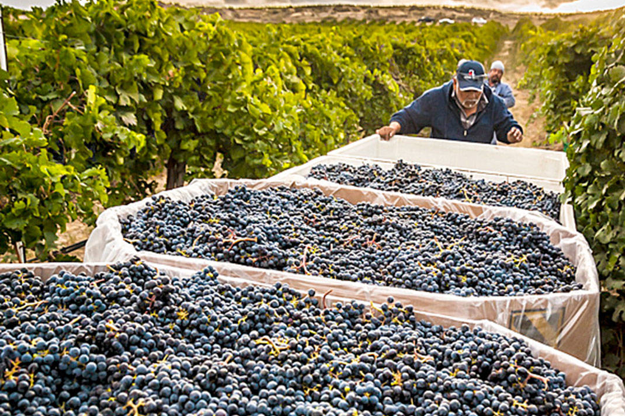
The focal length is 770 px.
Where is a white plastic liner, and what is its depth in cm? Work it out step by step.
Position in the image: (511, 313)
Edges: (106, 212), (596, 300)
Span in the image = √((596 - 106)² + (300 - 212)²) = 498 px
Real span ≈ 117.4 cm
Depth = focal length × real span / span in the image = 770 × 117.4 / 498 = 181.5 cm
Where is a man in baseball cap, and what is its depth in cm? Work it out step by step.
Position in the image: (458, 111)
Edges: (378, 129), (506, 108)
Span in the image = √((506 - 378)² + (129 - 108)²) = 130 px
Real span ≈ 67.6 cm
Depth = focal length × real span / span in the image = 770 × 67.6 / 130 = 400.4 cm
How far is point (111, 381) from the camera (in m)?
1.291
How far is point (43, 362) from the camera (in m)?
1.299
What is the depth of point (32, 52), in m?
2.657
